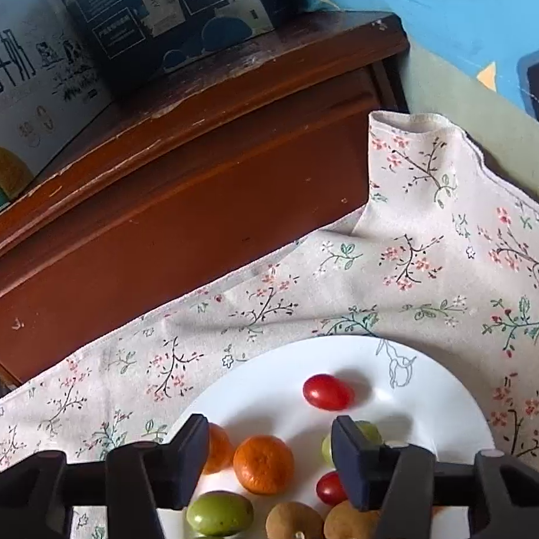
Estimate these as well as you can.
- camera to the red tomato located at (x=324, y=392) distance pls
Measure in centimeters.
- Looks like 24.8 centimetres.
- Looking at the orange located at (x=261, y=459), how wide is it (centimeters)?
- Just about 3.2 centimetres.
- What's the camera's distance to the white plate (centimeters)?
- It's about 23.4 centimetres away.
